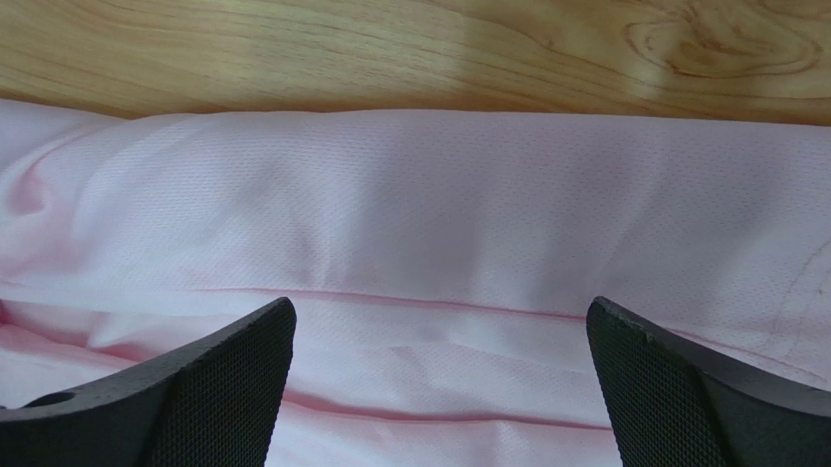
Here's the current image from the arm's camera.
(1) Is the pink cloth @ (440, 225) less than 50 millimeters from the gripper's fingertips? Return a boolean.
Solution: true
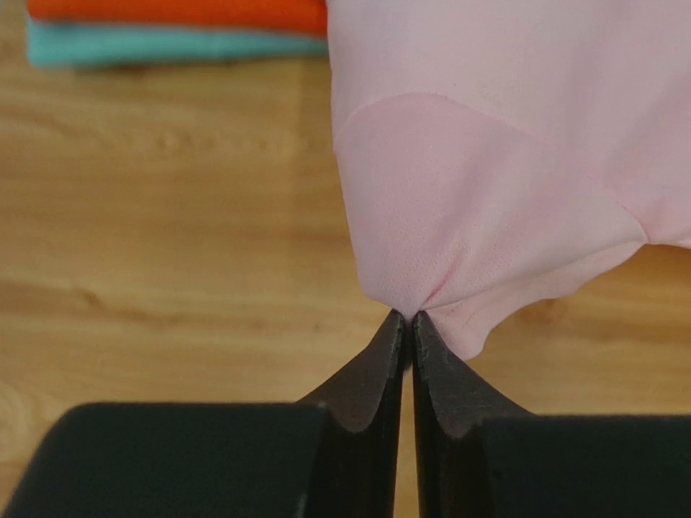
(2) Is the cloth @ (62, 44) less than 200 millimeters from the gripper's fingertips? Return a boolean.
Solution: false
